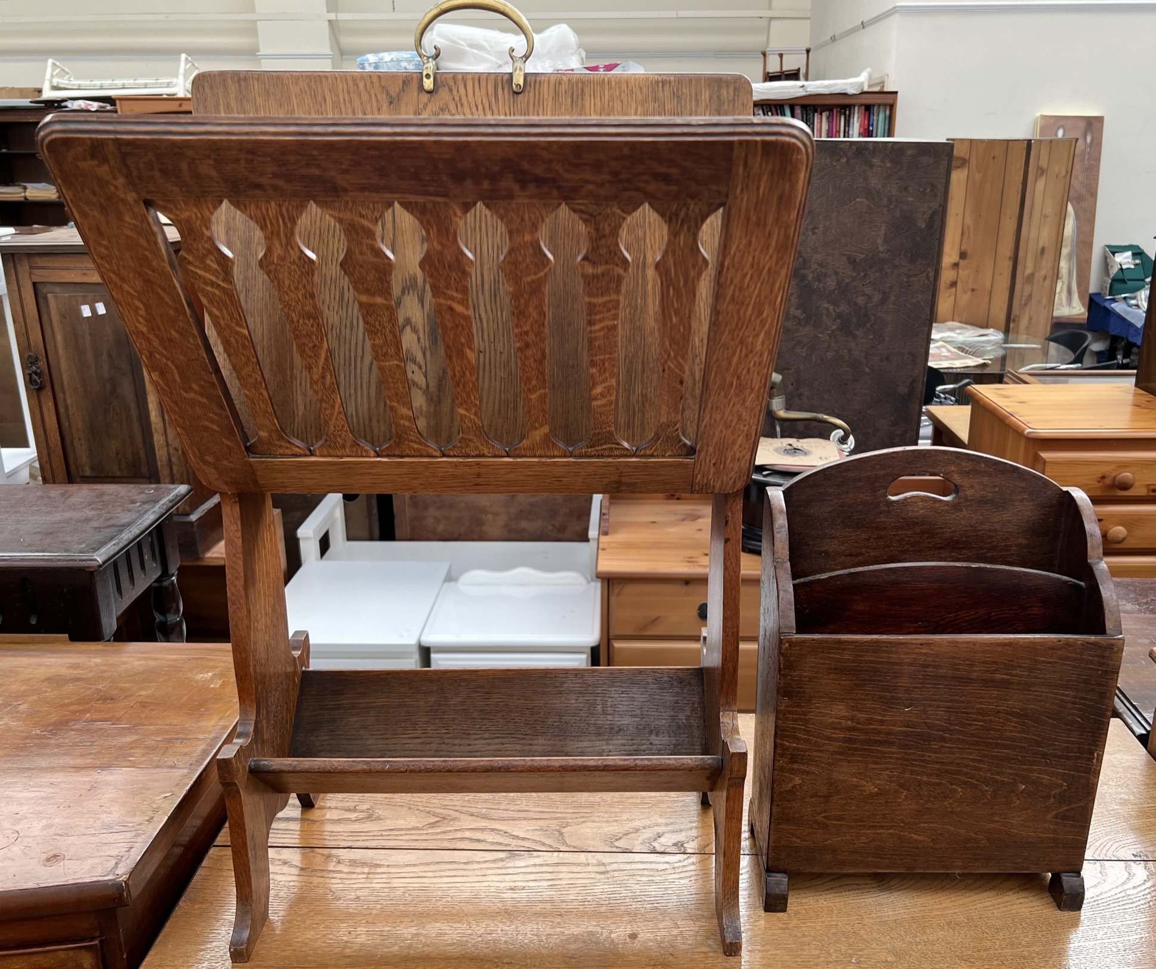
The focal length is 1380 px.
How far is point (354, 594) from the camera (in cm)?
301.8
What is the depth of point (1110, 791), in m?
1.466
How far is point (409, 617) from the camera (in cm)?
285.1
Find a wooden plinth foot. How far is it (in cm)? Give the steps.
Pixel: (730, 839)
Opposite edges: (727, 954), (734, 725)
Span in the image = √((734 - 727)² + (954 - 725)²) = 229 px
Physical span ≈ 21.1 cm
Distance from the camera = focal length · physical span / span in the image = 1380 · 21.1 / 229 = 127.2 cm
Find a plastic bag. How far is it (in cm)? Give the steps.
Pixel: (499, 46)
Opposite edges: (422, 45), (585, 52)
Span in the image = √((585 - 422)² + (52 - 45)²) = 163 px
Physical span ≈ 37.9 cm
Distance from the camera = focal length · physical span / span in the image = 1380 · 37.9 / 163 = 320.9 cm
